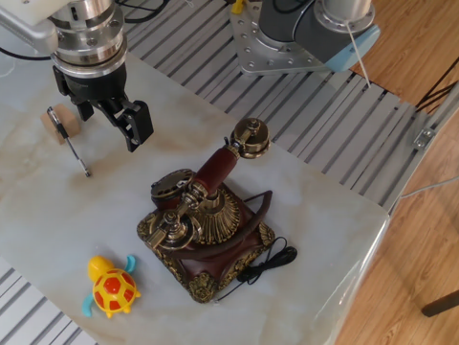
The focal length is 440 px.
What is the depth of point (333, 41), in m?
0.85
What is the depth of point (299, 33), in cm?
91.2
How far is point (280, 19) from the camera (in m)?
0.93
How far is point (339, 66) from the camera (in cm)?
88.0
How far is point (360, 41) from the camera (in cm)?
83.9
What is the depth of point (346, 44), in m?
0.85
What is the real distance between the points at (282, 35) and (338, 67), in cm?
15.9
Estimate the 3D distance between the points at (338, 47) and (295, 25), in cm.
10.9
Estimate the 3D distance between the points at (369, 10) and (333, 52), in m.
0.10
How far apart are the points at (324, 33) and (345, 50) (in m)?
0.05
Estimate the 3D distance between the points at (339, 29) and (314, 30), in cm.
6.4
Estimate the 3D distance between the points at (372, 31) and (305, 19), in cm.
13.1
